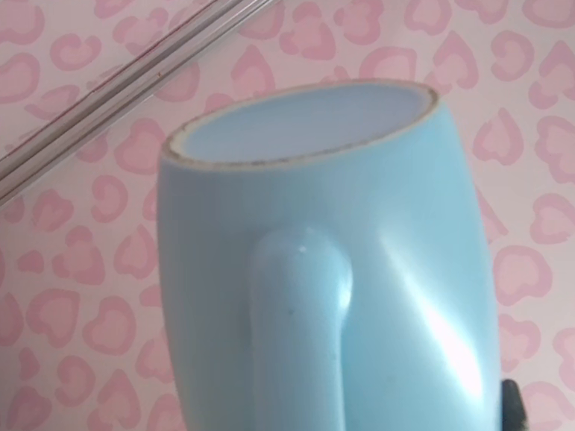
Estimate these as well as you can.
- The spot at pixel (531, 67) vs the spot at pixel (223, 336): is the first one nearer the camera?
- No
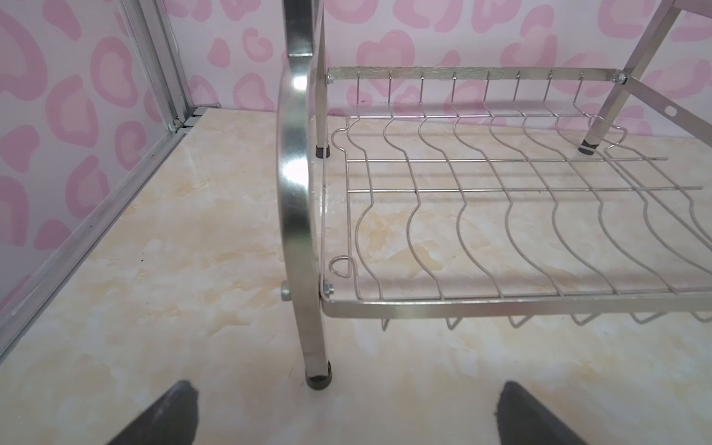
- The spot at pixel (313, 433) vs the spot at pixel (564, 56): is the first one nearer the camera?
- Yes
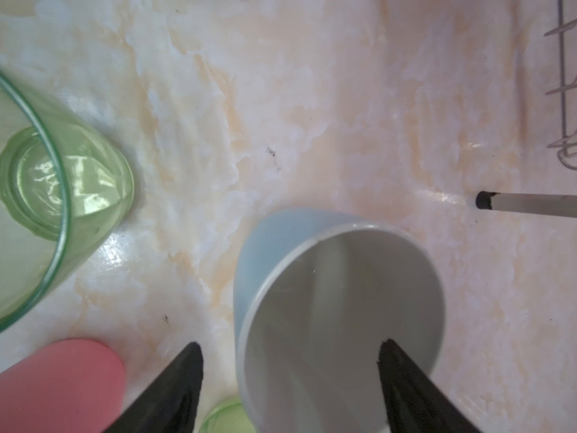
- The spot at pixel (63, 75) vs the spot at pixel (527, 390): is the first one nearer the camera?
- Yes
